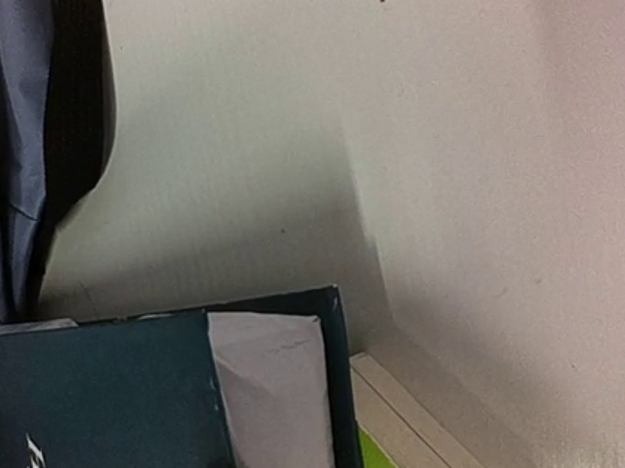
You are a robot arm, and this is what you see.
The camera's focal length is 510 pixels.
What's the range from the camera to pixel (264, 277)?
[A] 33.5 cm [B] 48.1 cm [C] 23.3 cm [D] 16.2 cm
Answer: [D] 16.2 cm
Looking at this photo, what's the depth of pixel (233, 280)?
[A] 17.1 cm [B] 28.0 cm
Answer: [A] 17.1 cm
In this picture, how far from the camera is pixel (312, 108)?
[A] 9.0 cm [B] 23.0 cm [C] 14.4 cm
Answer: [C] 14.4 cm
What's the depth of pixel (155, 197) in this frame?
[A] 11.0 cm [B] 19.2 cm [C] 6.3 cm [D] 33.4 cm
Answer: [B] 19.2 cm
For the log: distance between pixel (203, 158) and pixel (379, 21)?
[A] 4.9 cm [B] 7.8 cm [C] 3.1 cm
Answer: [B] 7.8 cm
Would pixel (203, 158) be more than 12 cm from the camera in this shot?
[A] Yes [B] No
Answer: [A] Yes
